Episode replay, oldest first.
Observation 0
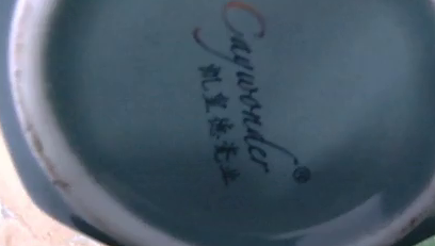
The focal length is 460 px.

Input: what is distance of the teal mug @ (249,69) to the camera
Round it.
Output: about 7 centimetres
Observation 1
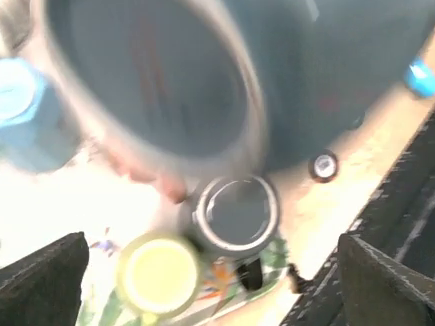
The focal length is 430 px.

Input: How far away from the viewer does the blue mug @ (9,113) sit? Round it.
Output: about 35 centimetres
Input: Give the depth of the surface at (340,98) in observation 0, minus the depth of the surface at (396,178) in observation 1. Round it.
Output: -44 centimetres
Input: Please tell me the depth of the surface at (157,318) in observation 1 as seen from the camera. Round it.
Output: about 34 centimetres
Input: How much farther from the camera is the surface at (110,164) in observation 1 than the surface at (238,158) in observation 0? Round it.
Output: 39 centimetres
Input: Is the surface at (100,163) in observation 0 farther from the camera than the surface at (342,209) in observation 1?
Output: no
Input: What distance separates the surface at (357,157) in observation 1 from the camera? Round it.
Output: about 51 centimetres
